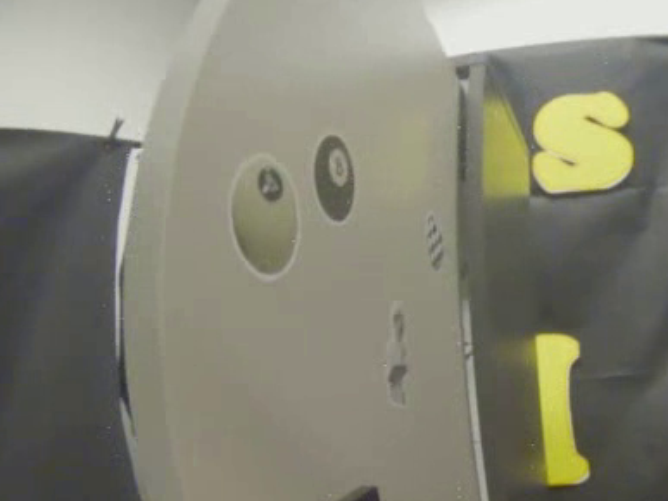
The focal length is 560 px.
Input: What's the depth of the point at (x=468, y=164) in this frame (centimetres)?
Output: 49.3 cm
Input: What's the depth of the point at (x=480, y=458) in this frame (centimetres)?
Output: 43.5 cm
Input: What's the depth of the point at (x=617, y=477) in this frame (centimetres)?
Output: 79.2 cm
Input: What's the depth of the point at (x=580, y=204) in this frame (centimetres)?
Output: 96.8 cm
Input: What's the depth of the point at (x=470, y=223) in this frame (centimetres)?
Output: 47.8 cm
